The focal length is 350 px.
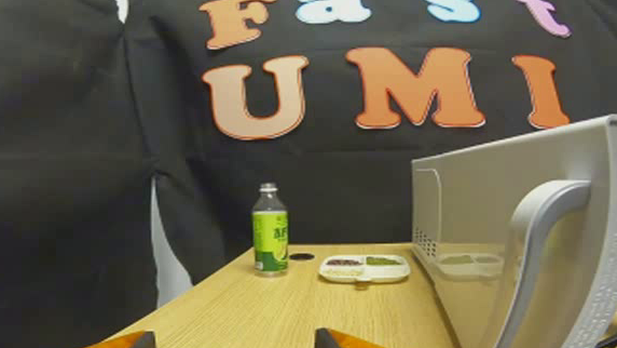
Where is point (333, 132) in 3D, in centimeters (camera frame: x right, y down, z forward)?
(7.5, -13.3, 97.4)

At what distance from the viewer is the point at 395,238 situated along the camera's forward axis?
0.960 metres

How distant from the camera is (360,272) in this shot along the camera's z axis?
1.979 ft

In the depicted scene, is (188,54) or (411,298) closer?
(411,298)

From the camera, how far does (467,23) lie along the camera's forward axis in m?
0.934

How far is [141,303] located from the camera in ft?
3.048

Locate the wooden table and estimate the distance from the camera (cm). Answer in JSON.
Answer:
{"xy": [260, 346], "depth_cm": 34.7}

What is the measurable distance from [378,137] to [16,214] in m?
0.945

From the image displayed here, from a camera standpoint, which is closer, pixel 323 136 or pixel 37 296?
pixel 37 296

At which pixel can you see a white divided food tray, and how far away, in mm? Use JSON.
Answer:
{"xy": [364, 267], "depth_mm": 642}

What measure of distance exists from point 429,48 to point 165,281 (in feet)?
3.961

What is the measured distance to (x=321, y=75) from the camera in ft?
3.211

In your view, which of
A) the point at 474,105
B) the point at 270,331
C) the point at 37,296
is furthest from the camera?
the point at 474,105

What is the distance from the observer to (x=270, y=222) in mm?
608

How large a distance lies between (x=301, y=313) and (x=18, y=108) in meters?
0.795

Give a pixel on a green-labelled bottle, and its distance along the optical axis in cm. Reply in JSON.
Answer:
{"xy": [270, 231], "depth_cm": 60.9}

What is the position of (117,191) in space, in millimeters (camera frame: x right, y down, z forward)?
(-569, 54, 915)

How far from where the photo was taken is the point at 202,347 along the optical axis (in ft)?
1.101

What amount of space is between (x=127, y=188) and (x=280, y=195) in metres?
0.483

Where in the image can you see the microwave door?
(564, 238)

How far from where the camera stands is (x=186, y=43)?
1050 mm
